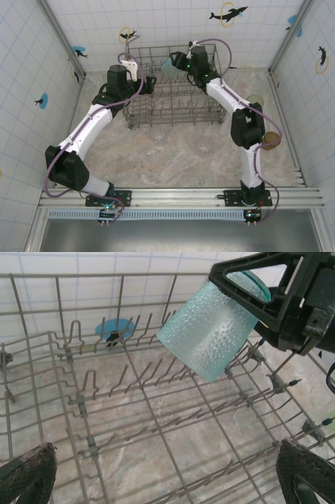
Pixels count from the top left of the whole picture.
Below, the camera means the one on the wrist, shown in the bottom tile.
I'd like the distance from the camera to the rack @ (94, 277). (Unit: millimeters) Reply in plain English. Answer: The camera is separated from the rack @ (94, 277) by 398 millimeters.
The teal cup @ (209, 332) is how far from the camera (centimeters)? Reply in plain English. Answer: Seen from the camera, the teal cup @ (209, 332) lies at a depth of 21.1 centimeters.
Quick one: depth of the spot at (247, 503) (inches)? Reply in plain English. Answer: The spot at (247, 503) has a depth from the camera of 14.7 inches.
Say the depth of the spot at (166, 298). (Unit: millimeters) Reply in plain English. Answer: Relative to the camera, the spot at (166, 298) sits at a depth of 496 millimeters.
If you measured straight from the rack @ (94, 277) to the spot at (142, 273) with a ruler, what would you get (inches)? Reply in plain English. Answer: In the real scene, the rack @ (94, 277) and the spot at (142, 273) are separated by 3.5 inches, point to point.
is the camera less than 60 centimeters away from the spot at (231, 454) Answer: yes
